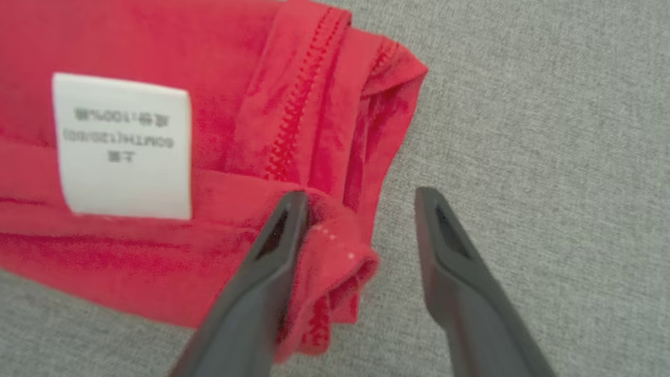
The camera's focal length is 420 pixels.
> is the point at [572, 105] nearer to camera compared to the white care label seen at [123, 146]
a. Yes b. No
b
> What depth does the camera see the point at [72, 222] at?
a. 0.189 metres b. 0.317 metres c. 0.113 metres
c
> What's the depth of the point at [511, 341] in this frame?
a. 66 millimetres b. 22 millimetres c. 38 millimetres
a
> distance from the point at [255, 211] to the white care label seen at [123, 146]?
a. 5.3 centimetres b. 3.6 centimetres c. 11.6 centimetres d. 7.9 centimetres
b
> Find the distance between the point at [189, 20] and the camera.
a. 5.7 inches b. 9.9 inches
a
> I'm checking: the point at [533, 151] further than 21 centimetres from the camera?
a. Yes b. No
b
